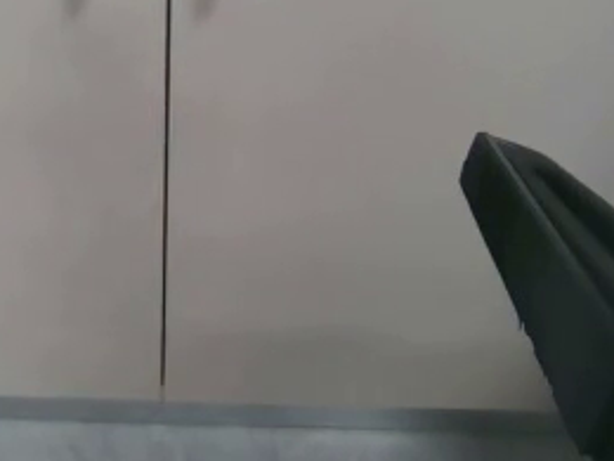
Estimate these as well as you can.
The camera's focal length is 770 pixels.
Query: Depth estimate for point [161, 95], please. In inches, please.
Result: 20 inches
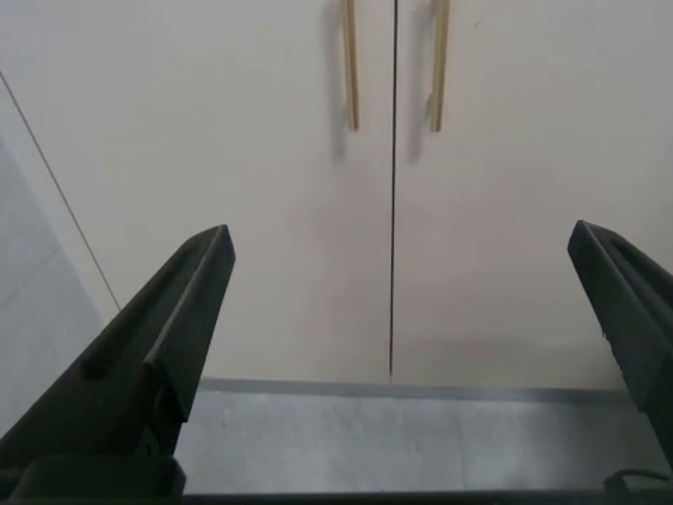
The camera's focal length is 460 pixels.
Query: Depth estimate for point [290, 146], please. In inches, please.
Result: 20 inches
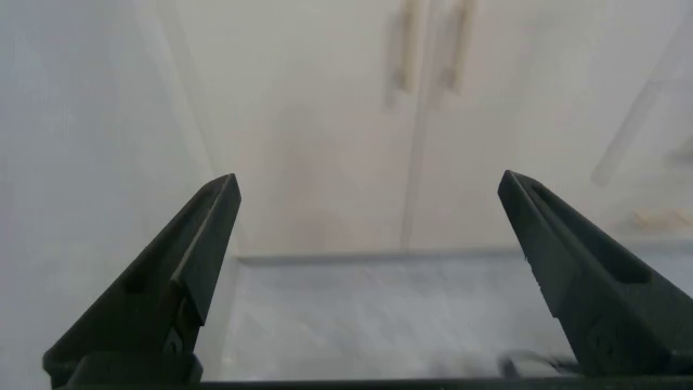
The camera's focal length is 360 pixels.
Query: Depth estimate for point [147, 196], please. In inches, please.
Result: 21 inches
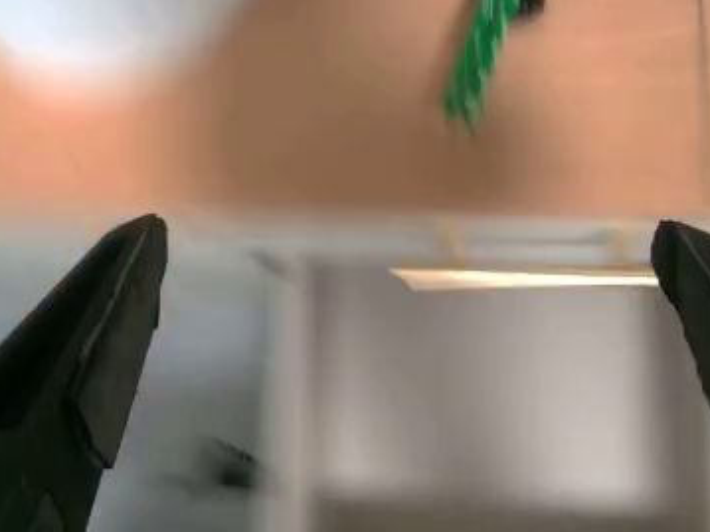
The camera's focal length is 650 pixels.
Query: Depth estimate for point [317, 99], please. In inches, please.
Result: 11 inches
